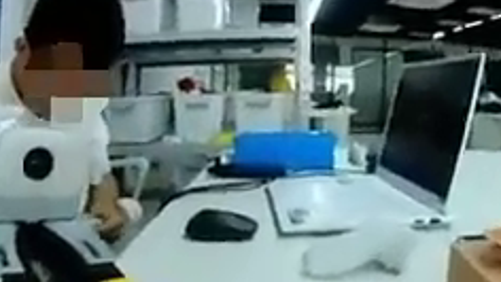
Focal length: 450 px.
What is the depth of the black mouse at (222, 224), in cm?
62.9
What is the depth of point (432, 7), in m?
5.179
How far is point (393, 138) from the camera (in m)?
0.897
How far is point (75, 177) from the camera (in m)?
0.282
